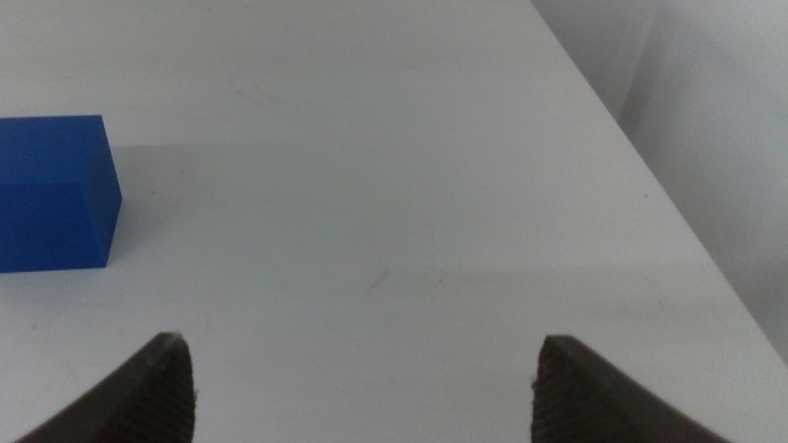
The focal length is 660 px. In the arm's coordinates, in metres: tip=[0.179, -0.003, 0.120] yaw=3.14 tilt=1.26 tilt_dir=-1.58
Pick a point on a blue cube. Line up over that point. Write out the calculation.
Blue cube: at (37, 189)
Where the gripper would land: below the image
Offset right in the image: about -0.126 m
Offset up in the image: about 0.143 m
Image right, in the arm's axes = (cos(yaw), sin(yaw)) = (cos(3.14), sin(3.14)) = (-1.000, 0.002)
Image up, in the arm's axes = (-sin(yaw), cos(yaw)) = (-0.002, -1.000)
Move = offset right * image right + offset up * image up = -0.126 * (-1.000, 0.002) + 0.143 * (-0.002, -1.000) = (0.126, -0.143) m
Target = tip + move = (0.179, -0.003) + (0.126, -0.143) = (0.305, -0.146) m
Distance to move = sqrt(0.126^2 + (-0.143)^2) = 0.191 m
Lined up already (within 0.02 m)? 0.191 >= 0.02, so no
